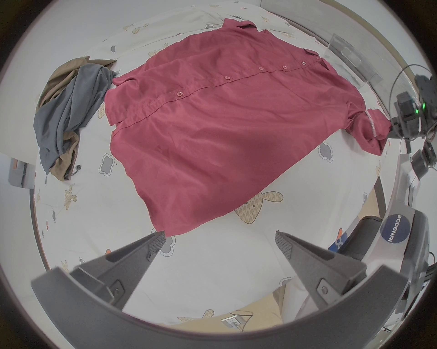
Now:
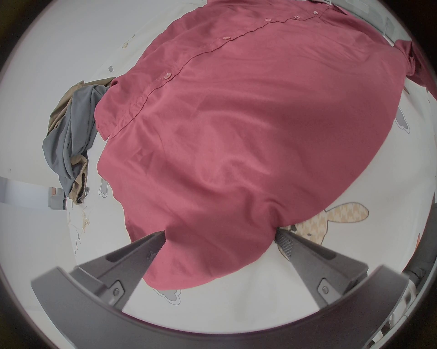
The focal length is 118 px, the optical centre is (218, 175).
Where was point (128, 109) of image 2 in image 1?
[141, 107]
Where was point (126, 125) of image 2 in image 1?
[140, 121]
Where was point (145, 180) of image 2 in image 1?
[159, 165]
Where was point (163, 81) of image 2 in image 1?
[176, 96]
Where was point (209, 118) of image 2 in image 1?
[207, 137]
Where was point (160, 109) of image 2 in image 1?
[173, 120]
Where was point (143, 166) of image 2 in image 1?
[159, 156]
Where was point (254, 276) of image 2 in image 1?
[221, 223]
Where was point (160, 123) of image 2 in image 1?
[174, 130]
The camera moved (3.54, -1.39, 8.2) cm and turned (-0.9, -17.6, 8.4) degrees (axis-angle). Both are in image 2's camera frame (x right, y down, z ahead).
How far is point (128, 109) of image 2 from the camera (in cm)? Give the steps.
Match in image 1: (141, 107)
Lens distortion: too large to triangulate
Depth by eye ~ 13.8 cm
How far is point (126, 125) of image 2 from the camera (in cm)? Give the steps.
Match in image 1: (140, 121)
Lens distortion: too large to triangulate
Depth by eye ~ 13.2 cm
